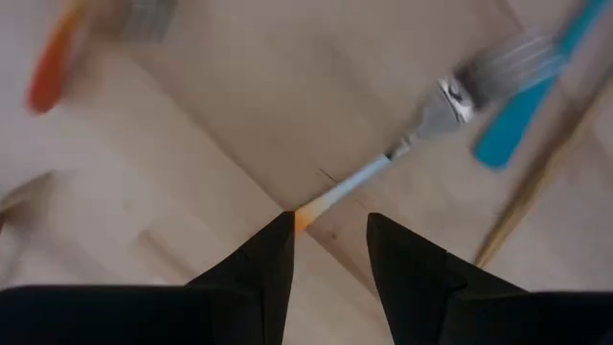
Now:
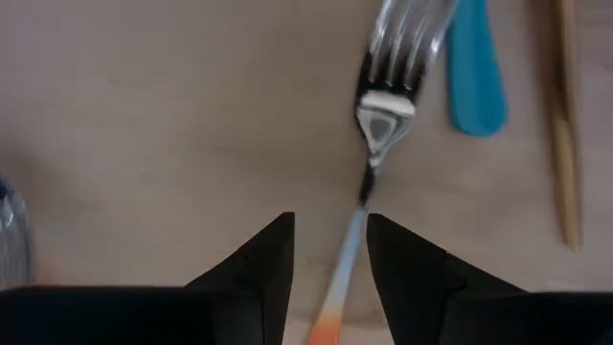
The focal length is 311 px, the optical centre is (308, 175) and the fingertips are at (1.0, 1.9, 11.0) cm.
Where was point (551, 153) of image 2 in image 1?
[506, 208]
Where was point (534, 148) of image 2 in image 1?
[502, 198]
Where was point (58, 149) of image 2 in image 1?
out of view
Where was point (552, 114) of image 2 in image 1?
[526, 184]
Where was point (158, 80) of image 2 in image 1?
out of view
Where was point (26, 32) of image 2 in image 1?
out of view
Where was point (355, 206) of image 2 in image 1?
[377, 157]
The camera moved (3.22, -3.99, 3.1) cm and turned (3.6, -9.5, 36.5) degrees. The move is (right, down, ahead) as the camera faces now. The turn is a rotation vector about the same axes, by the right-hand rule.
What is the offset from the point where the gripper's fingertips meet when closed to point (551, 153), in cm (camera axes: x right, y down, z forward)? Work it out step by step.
In image 1: (506, 208)
Lens distortion: small
Corrected for the turn = (506, 208) rotated by (-3.6, 9.5, -36.5) degrees = (567, 74)
Parallax in y = 74 - 153 = -79 px
Pixels from centre = 74 - 175 = -101 px
Depth = (focal length × move down - pixels from centre × move ahead) / parallax = (311 × (-3.99) - (-101) × 3.1) / (-79) = (-1240.89 - (-313.1)) / (-79) = -927.79 / (-79) = 11.7 cm
Right of the camera ≈ 9.3 cm
Down from the camera ≈ -0.8 cm
From the fingertips = (right, down, depth) - fingertips = (9.3, -0.8, 11.7) - (1.0, 1.9, 11.0) = (8.3, -2.7, 0.7) cm
Between the fingers? no
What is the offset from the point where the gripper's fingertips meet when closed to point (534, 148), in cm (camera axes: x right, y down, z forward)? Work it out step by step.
In image 1: (502, 198)
Lens distortion: small
Corrected for the turn = (502, 198) rotated by (-3.6, 9.5, -36.5) degrees = (555, 69)
Parallax in y = 69 - 148 = -79 px
Pixels from centre = 69 - 175 = -106 px
Depth = (focal length × move down - pixels from centre × move ahead) / parallax = (311 × (-3.99) - (-106) × 3.1) / (-79) = (-1240.89 - (-328.6)) / (-79) = -912.29 / (-79) = 11.5 cm
Right of the camera = (x - centre x) × depth / focal length = (534 - 308) × 11.5 / 311 = 8.4 cm
Down from the camera = (y - centre y) × depth / focal length = (148 - 175) × 11.5 / 311 = -1.0 cm
From the fingertips = (right, down, depth) - fingertips = (8.4, -1.0, 11.5) - (1.0, 1.9, 11.0) = (7.4, -2.9, 0.5) cm
Between the fingers? no
